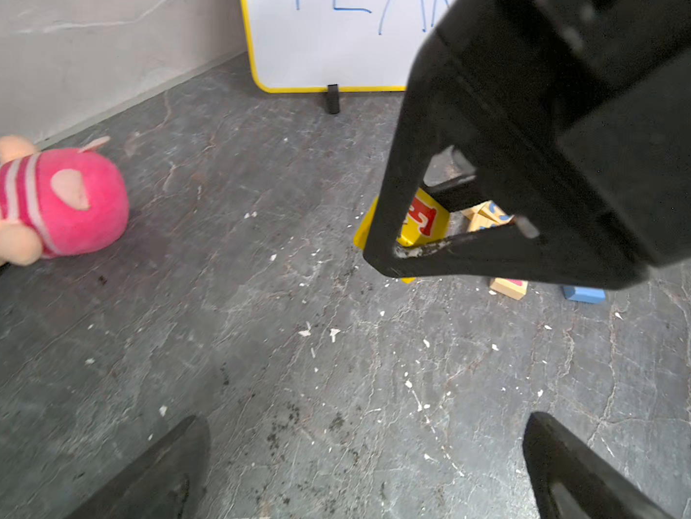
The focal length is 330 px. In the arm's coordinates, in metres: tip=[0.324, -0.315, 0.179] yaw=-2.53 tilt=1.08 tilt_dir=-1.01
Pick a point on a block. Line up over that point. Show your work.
Block: pixel (509, 291)
Where the gripper would land: (345, 470)
Gap right in the image ~ 0.151 m
Gap up in the image ~ 0.136 m
Image right, in the arm's axes = (cos(yaw), sin(yaw)) = (cos(-2.53), sin(-2.53)) = (-0.819, -0.574)
Image up, in the arm's axes = (-sin(yaw), cos(yaw)) = (0.574, -0.819)
Move = gap right * image right + gap up * image up = 0.151 * (-0.819, -0.574) + 0.136 * (0.574, -0.819) = (-0.046, -0.198) m
Target = tip + move = (0.324, -0.315) + (-0.046, -0.198) = (0.278, -0.513) m
Length of the move = sqrt((-0.046)**2 + (-0.198)**2) = 0.203 m
Lined up before the move (within 0.02 m)? 0.203 >= 0.02, so no
